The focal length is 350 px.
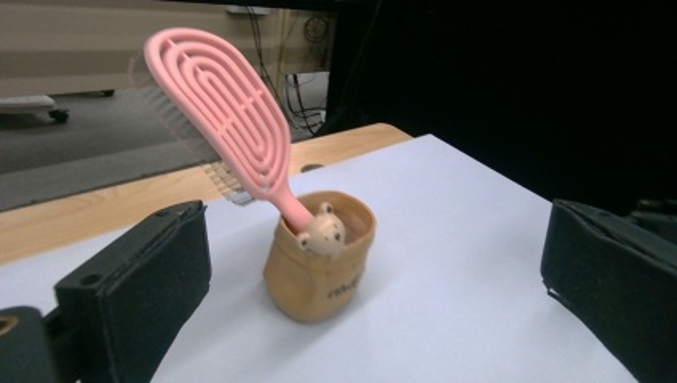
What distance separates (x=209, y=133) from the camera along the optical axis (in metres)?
0.192

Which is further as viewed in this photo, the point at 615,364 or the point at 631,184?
the point at 631,184

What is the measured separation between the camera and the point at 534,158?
3.844ft

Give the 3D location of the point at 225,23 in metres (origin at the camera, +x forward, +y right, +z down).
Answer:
(1.336, -0.432, -0.653)

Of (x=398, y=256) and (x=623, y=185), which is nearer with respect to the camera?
(x=398, y=256)

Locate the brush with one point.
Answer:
(225,122)

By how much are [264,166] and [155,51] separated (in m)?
0.088

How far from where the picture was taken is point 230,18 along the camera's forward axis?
1.338m

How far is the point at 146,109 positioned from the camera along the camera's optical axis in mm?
1787

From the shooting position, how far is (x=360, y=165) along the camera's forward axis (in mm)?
505

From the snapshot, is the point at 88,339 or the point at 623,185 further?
the point at 623,185

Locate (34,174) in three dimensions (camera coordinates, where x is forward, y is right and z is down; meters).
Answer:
(1.246, -1.101, -0.059)

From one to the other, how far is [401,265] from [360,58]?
4.040 feet

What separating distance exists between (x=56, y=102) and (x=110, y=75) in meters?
0.751

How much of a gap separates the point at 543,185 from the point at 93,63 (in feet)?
5.087

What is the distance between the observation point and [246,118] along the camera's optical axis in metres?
0.220

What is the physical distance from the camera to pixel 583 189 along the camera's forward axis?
1.060 metres

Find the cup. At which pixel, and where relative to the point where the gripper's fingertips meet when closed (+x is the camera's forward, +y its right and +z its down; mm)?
[318,262], offset (125, -23, 43)

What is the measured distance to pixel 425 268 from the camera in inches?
13.85

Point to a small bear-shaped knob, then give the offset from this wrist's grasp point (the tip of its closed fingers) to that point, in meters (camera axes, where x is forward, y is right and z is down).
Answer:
(323,232), offset (0.108, -0.019, 0.020)
